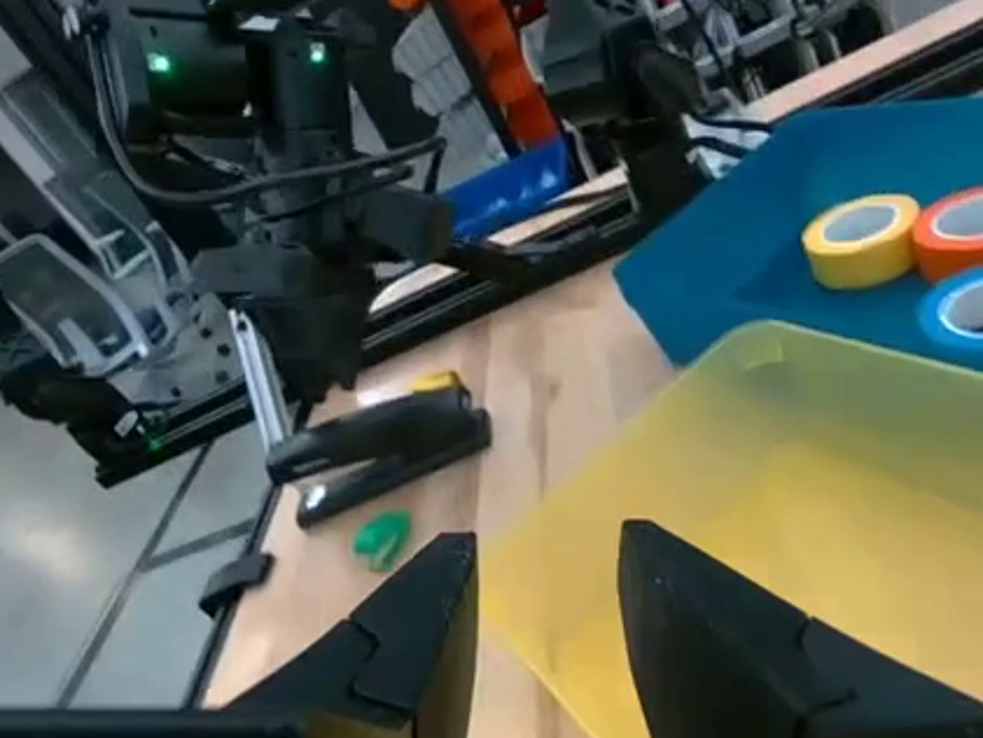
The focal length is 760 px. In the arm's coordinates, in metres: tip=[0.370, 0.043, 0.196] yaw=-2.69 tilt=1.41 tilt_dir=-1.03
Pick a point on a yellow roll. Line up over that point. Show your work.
Yellow roll: pixel (855, 239)
Where the gripper would land: below the image
Error right in the image ≈ 0.158 m
Error up in the image ≈ 0.356 m
Image right, in the arm's axes = (cos(yaw), sin(yaw)) = (cos(-2.69), sin(-2.69)) = (-0.900, -0.436)
Image up, in the arm's axes = (-sin(yaw), cos(yaw)) = (0.436, -0.900)
Move = error right × image right + error up × image up = 0.158 × (-0.900, -0.436) + 0.356 × (0.436, -0.900) = (0.013, -0.389) m
Target = tip + move = (0.370, 0.043) + (0.013, -0.389) = (0.383, -0.346) m
Distance to move = √(0.013² + (-0.389)²) = 0.389 m
Lined up before moving (within 0.02 m)? 0.389 ≥ 0.02, so no
